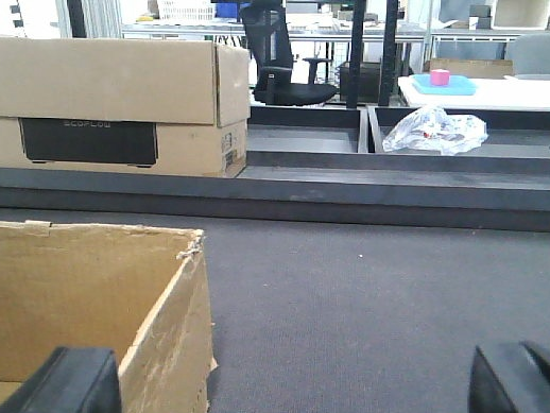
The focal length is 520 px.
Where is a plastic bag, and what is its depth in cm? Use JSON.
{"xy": [436, 128], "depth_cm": 158.1}
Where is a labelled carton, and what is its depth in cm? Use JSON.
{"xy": [98, 102], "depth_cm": 87.2}
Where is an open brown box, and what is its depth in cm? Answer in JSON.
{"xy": [55, 297], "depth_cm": 49.1}
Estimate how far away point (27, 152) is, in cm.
93.0
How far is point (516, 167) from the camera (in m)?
1.121
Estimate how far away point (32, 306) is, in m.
0.496
